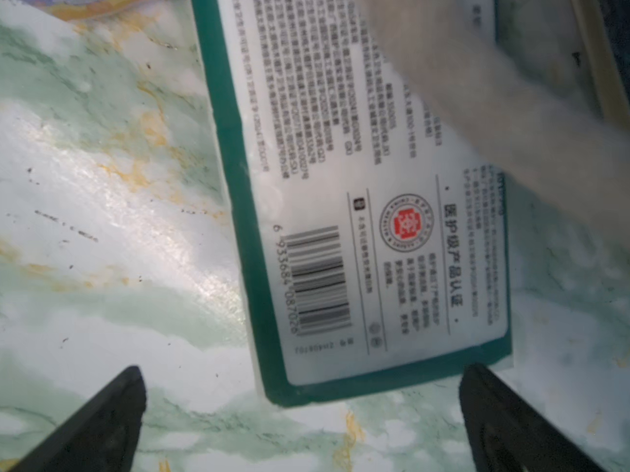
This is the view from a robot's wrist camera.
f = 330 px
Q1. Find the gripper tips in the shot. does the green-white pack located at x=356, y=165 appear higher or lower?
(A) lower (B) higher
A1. B

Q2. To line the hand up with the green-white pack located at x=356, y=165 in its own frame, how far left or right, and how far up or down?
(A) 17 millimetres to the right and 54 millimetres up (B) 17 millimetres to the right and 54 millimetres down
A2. A

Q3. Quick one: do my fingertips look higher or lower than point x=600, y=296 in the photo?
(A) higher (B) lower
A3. B

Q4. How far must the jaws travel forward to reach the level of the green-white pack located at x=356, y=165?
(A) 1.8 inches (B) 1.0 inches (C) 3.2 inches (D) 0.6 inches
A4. B

